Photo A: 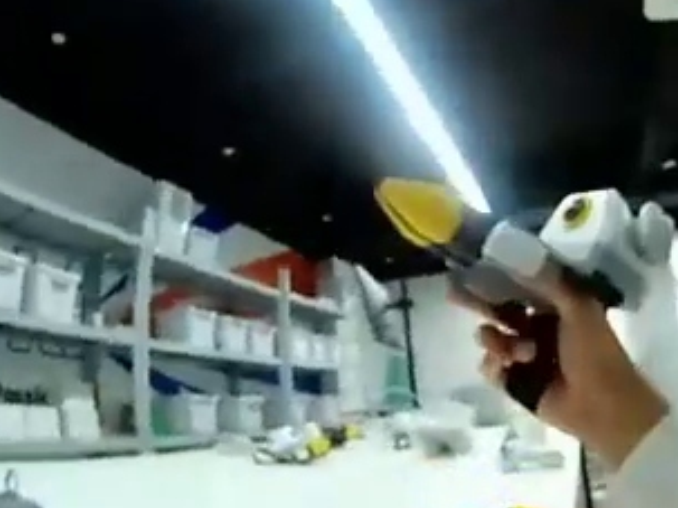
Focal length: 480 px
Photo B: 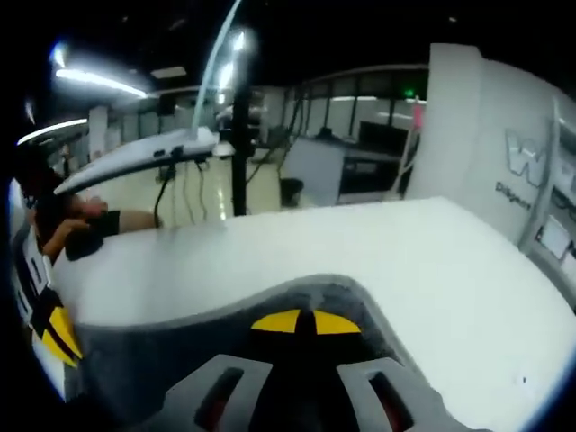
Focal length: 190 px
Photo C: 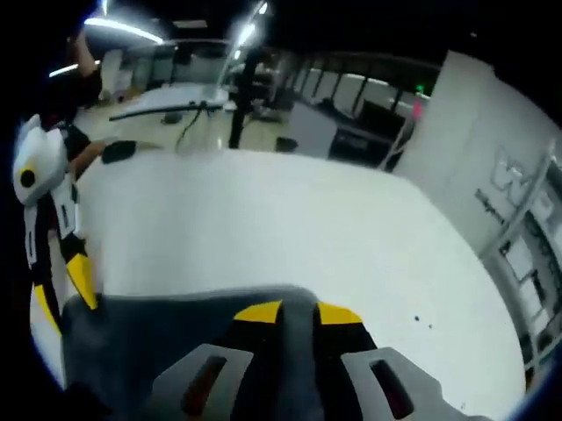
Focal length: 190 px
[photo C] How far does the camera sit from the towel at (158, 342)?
Along the camera's viewing axis, the towel at (158, 342) is 0.11 m out.
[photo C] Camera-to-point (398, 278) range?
Seen from the camera, point (398, 278) lies at a depth of 0.26 m.
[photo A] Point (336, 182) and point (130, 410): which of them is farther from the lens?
Of the two, point (336, 182) and point (130, 410), the farther is point (336, 182).
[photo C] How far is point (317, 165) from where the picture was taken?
Point (317, 165) is at a depth of 0.50 m.
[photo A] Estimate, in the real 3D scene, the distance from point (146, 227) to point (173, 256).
A string stretched from point (146, 227) to point (173, 256) would measure 0.34 m.
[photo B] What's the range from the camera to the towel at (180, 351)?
The estimated depth of the towel at (180, 351) from the camera is 0.10 m.
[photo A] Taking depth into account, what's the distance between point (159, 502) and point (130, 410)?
The estimated distance from point (130, 410) to point (159, 502) is 2.74 m.
